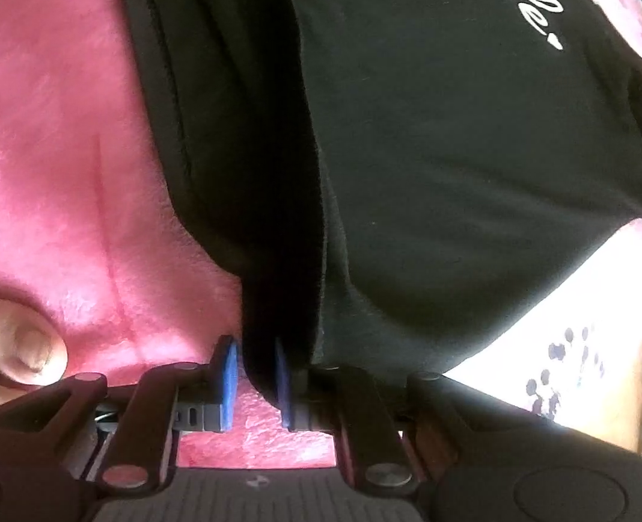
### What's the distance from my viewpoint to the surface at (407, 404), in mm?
~87 mm

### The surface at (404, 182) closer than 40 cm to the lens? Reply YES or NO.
YES

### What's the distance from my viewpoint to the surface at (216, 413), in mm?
~92 mm

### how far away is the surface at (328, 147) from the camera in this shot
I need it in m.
~0.18 m

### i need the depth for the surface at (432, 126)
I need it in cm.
~21 cm

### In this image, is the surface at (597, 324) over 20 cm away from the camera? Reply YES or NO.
YES

